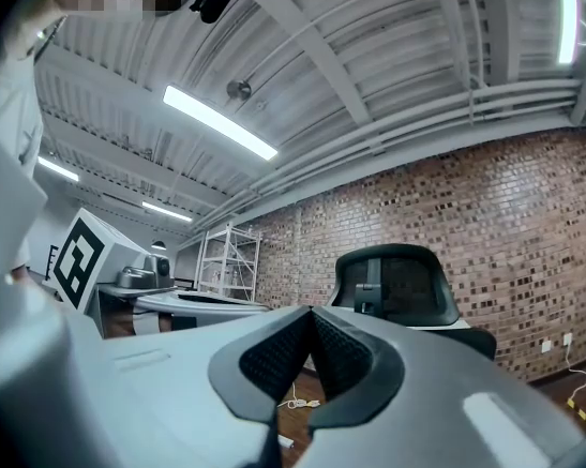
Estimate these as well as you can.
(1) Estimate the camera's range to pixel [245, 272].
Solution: 9.5 feet
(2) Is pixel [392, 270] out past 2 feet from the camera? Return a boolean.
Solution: false
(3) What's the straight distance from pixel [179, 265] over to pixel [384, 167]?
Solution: 22.3 feet
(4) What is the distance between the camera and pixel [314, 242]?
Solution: 6.7 feet
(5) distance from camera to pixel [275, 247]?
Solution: 8.4 feet
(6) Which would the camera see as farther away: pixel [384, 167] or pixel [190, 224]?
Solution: pixel [190, 224]
